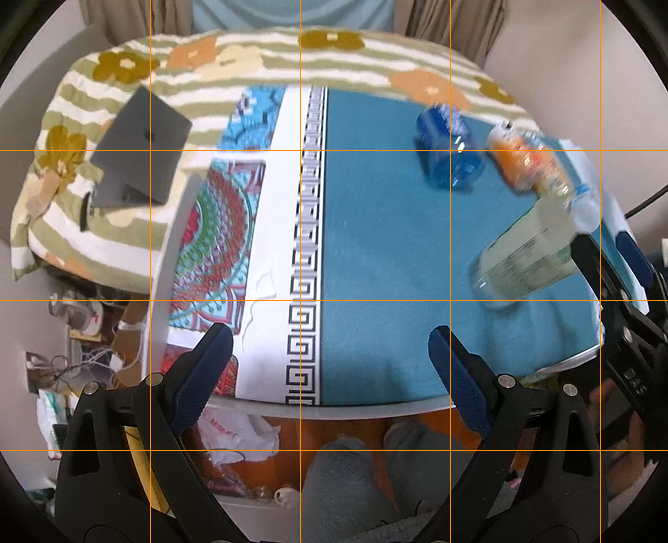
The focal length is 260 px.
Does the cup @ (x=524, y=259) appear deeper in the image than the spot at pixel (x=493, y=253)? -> No
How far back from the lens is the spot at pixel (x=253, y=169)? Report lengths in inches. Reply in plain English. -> The spot at pixel (x=253, y=169) has a depth from the camera of 10.1 inches.
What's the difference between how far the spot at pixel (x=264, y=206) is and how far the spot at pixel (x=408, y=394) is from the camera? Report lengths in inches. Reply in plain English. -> Relative to the spot at pixel (x=408, y=394), the spot at pixel (x=264, y=206) is further back by 2.4 inches.
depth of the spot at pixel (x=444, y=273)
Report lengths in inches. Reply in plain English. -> The spot at pixel (x=444, y=273) lies at roughly 8.9 inches from the camera.
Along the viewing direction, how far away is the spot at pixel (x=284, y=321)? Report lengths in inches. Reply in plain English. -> In this image, the depth of the spot at pixel (x=284, y=321) is roughly 7.8 inches.
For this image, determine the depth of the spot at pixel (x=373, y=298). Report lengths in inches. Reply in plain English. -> The depth of the spot at pixel (x=373, y=298) is 8.4 inches.
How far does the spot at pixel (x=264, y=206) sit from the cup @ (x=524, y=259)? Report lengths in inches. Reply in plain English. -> The cup @ (x=524, y=259) and the spot at pixel (x=264, y=206) are 9.1 inches apart.
